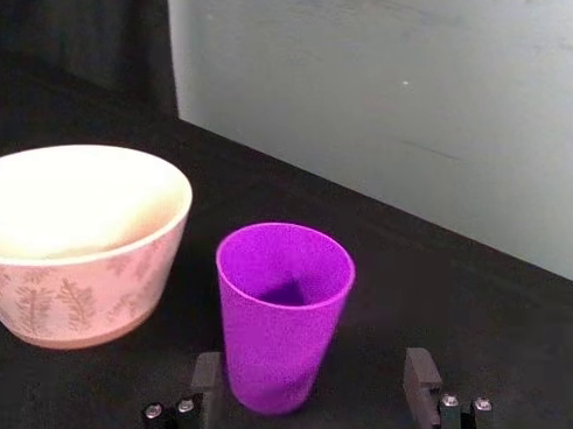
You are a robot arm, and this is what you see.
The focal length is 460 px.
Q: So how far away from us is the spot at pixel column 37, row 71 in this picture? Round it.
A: 27 inches
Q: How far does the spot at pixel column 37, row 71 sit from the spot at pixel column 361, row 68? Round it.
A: 20 inches
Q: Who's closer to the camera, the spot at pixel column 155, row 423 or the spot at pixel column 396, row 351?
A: The spot at pixel column 155, row 423
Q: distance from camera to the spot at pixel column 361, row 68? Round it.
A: 29 inches
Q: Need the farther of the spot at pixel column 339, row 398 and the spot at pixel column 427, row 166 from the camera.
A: The spot at pixel column 427, row 166
